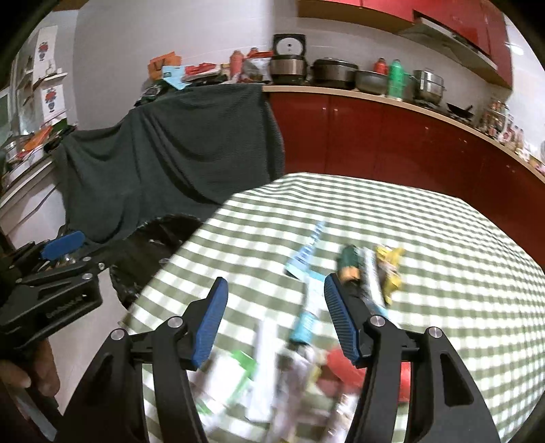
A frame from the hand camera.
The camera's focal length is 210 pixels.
the point at <382, 287>/the point at <196, 92> closer to camera: the point at <382, 287>
depth offset the point at <239, 224> relative to the point at <215, 255>: 48 mm
the point at <389, 123> range from camera: 1049 mm
the point at <306, 306> / the point at <239, 224> distance: 163 mm
